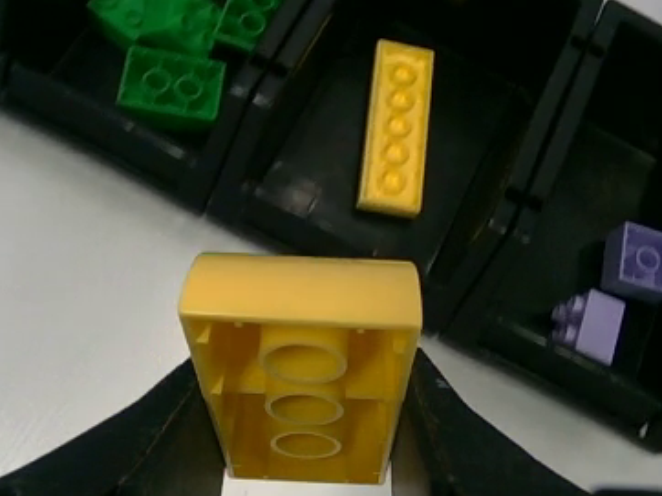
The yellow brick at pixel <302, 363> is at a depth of 0.101 meters.
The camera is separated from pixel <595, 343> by 0.332 meters.
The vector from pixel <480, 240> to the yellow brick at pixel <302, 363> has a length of 0.210 meters.
